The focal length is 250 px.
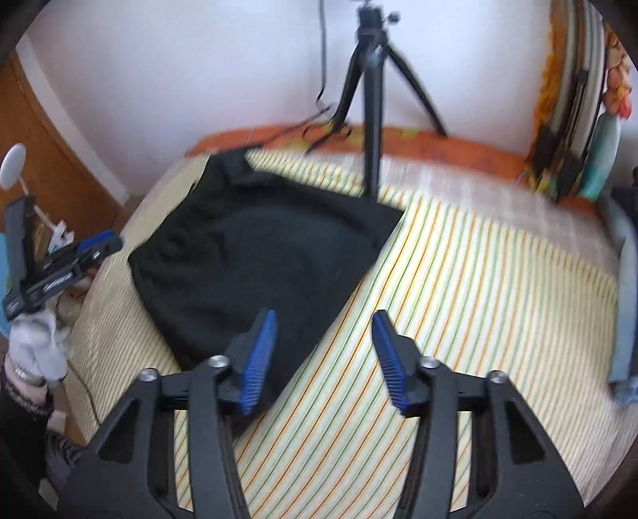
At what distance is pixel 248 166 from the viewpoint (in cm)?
31.3

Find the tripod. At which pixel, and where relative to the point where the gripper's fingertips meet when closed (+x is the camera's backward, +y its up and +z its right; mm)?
(373, 100), offset (-66, 178, 49)

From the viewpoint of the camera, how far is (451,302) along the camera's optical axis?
0.170 metres

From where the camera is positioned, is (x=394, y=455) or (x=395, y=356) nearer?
(x=395, y=356)

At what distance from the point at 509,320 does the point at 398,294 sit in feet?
0.323

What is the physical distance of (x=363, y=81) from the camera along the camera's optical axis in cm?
19.0

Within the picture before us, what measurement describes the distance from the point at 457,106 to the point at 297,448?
39.5 centimetres

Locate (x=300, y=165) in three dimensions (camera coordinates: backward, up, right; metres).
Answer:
(-0.297, 0.110, -0.025)

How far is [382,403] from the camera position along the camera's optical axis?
0.146 metres

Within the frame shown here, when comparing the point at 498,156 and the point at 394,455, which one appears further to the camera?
the point at 498,156

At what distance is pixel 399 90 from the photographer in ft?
0.855

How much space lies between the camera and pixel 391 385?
7.9 cm

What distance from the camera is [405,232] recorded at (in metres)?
0.213

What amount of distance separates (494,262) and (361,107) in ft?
0.896

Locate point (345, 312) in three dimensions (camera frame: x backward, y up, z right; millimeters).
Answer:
(-189, -46, 20)

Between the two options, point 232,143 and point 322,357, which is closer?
point 322,357

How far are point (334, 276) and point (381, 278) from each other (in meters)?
0.038

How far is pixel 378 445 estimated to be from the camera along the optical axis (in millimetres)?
129
